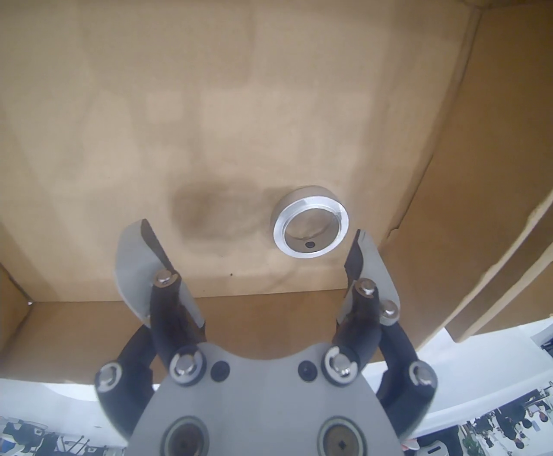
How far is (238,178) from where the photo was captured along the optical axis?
0.405 ft

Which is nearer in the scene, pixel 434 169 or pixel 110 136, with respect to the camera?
pixel 110 136

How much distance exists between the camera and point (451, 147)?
114 millimetres

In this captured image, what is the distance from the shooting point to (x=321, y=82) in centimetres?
9.9

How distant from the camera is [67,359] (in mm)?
141

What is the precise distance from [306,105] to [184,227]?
0.343 ft

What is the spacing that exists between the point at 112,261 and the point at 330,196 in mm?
162

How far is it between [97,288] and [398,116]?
0.246m

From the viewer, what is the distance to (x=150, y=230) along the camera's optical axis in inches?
4.48

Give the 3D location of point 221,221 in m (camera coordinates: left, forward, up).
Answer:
(0.031, 0.140, 0.004)

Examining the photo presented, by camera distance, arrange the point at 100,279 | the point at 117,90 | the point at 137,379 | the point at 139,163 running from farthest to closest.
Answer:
the point at 100,279 > the point at 139,163 > the point at 117,90 > the point at 137,379

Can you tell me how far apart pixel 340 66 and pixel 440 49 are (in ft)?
0.177

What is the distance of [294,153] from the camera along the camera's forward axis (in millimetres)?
118

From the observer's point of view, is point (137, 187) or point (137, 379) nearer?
point (137, 379)

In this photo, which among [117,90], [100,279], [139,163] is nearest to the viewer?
[117,90]

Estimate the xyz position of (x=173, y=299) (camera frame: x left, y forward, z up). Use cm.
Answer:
(3.9, 8.5, -3.0)

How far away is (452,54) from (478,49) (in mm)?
14

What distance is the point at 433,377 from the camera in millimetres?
68

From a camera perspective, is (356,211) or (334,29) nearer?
(334,29)

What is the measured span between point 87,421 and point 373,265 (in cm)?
366.0

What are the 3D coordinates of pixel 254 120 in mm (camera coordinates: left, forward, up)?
(6, 106, 56)

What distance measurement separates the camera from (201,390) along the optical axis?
53 millimetres

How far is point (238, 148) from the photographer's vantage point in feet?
0.372
